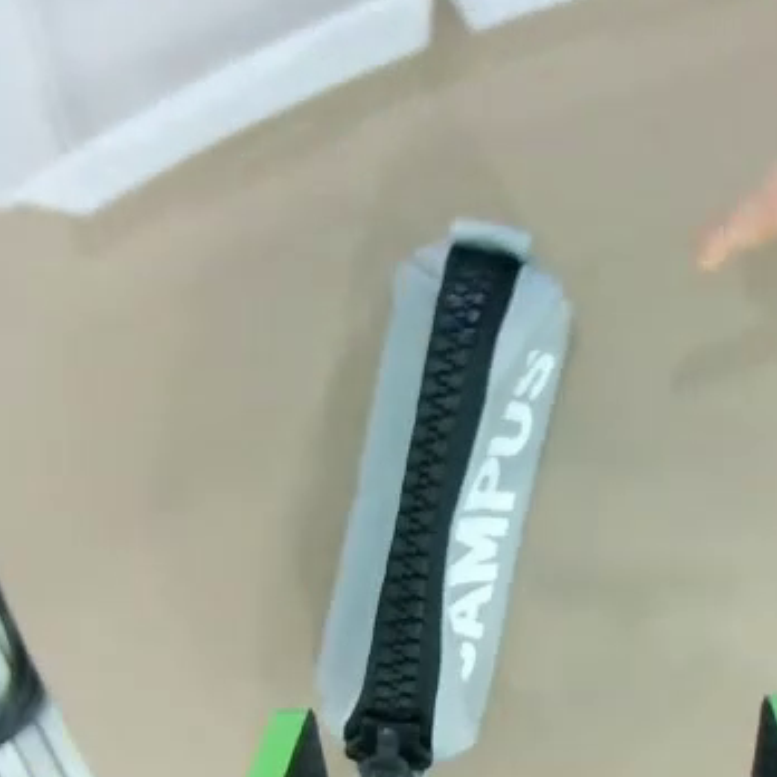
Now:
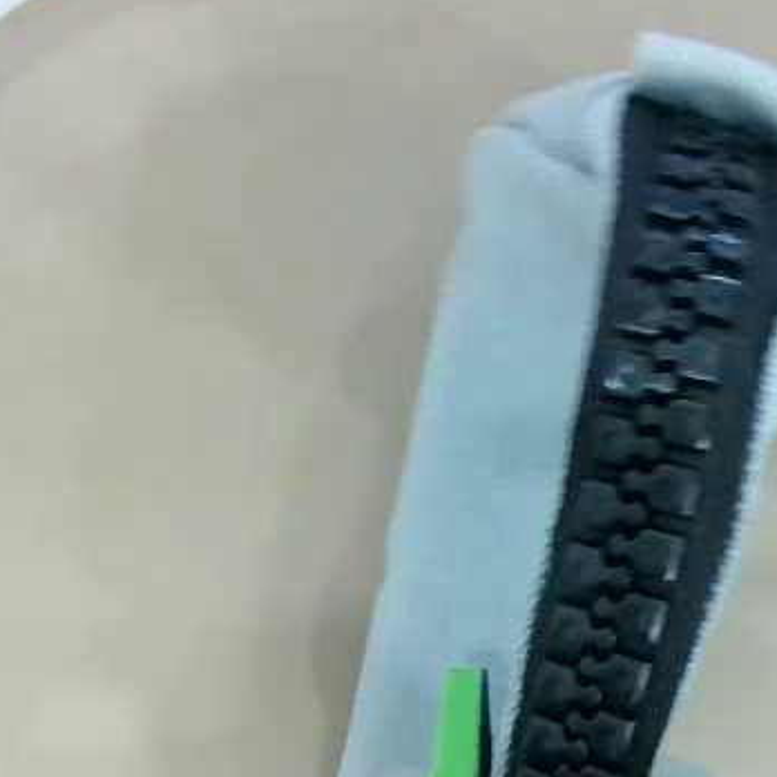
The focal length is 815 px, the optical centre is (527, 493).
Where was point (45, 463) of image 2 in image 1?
[139, 470]
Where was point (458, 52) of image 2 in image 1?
[360, 233]
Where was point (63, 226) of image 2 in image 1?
[149, 334]
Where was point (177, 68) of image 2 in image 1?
[212, 246]
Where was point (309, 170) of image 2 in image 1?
[288, 300]
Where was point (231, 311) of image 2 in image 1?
[250, 376]
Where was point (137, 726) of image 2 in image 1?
[193, 631]
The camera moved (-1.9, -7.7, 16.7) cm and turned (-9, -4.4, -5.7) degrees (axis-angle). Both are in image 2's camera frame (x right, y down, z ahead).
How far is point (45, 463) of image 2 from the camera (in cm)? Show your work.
Same point in image 1: (139, 470)
Lens distortion: too large to triangulate
Depth by eye ≈ 20.0 cm
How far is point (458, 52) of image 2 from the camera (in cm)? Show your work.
Same point in image 1: (360, 233)
Lens distortion: too large to triangulate
Depth by eye ≈ 17.1 cm
